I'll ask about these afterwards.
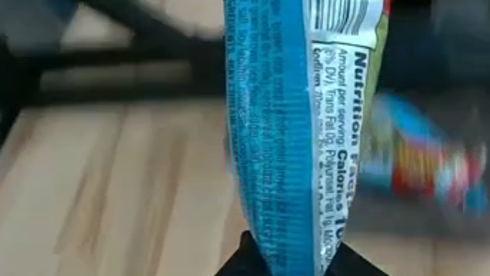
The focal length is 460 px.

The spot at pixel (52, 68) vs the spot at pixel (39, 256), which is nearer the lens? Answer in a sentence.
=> The nearer one is the spot at pixel (39, 256).
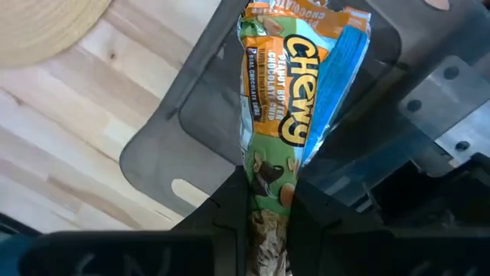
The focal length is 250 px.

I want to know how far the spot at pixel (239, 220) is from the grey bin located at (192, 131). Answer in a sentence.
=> I'd say 0.182 metres.
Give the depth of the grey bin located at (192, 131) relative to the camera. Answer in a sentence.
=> The camera is 0.237 metres from the grey bin located at (192, 131).
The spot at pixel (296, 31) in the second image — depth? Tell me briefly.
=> 0.075 metres.
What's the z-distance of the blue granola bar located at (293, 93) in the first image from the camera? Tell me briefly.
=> Approximately 0.082 metres.
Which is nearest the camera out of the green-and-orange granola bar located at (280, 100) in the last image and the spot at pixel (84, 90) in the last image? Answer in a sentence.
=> The green-and-orange granola bar located at (280, 100) in the last image is nearer the lens.
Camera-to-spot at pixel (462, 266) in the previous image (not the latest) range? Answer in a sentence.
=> It's 0.276 metres away.
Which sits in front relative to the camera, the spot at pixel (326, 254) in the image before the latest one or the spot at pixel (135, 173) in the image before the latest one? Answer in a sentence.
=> That's the spot at pixel (326, 254) in the image before the latest one.
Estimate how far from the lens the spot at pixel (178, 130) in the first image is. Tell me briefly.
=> 0.402 metres from the camera.
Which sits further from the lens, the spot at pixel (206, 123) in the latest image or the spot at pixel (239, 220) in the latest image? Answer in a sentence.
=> I'd go with the spot at pixel (206, 123) in the latest image.
